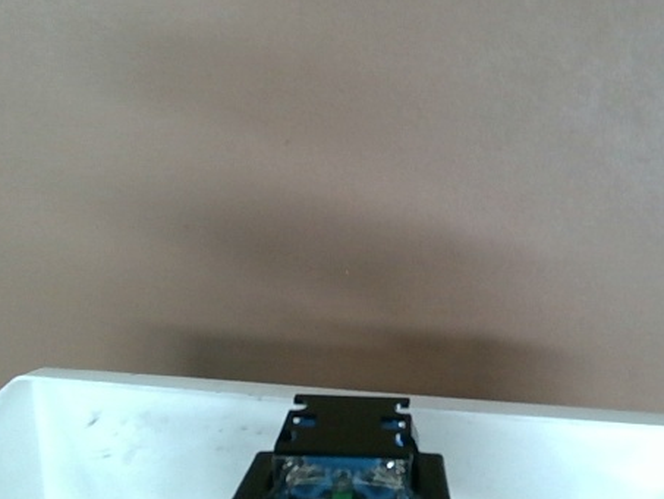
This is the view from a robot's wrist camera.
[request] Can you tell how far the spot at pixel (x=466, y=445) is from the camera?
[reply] 18.2 cm.
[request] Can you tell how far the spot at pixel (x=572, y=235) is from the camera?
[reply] 30.3 cm.
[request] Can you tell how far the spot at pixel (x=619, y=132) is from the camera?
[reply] 28.9 cm.
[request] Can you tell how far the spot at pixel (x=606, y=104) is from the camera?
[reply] 28.9 cm.
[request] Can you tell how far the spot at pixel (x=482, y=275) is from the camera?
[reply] 31.9 cm.
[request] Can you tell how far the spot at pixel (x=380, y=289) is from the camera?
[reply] 33.7 cm.
